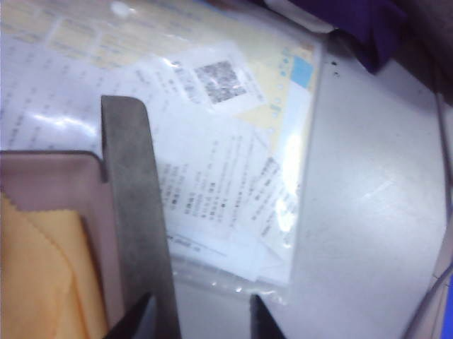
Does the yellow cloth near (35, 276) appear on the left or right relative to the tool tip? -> Left.
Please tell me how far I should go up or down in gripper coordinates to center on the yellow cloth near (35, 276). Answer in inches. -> Down 1.4 in.
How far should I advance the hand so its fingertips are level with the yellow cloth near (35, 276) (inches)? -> About 1.6 in.
